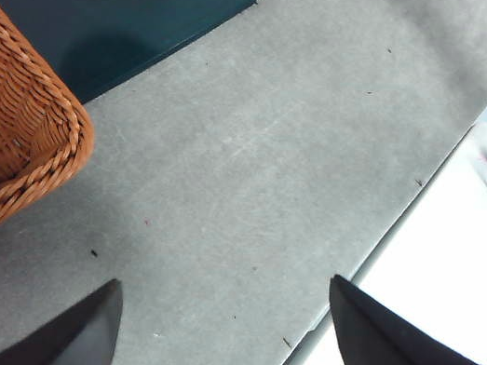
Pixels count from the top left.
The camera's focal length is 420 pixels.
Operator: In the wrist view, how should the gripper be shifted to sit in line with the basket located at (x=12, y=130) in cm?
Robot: left: 15.0 cm / up: 0.5 cm
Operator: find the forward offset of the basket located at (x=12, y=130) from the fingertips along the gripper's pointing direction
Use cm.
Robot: 18.4 cm
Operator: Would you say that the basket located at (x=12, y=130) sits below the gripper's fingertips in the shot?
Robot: no
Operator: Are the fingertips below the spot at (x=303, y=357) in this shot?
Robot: no
